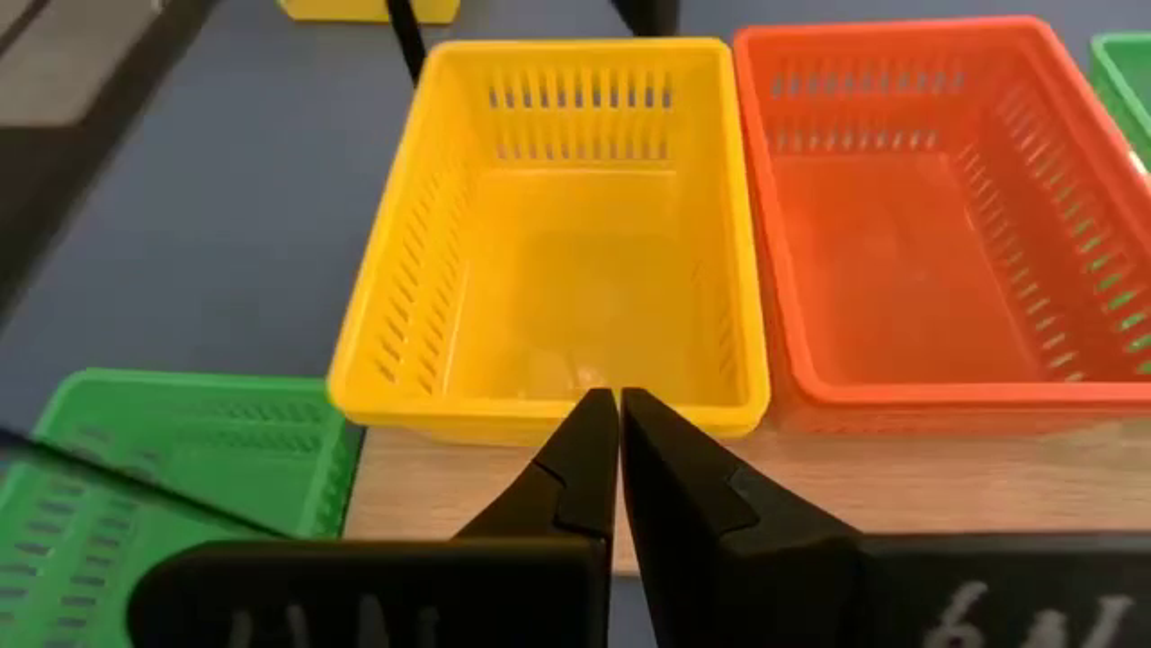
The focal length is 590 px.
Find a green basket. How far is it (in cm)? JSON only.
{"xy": [238, 440], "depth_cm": 24.3}
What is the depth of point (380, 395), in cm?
15.8
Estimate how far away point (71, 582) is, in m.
0.212
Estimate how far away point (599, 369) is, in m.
0.215
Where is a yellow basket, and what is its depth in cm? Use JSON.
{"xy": [558, 279], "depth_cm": 23.7}
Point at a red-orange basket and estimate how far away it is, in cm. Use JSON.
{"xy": [954, 198], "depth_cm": 23.6}
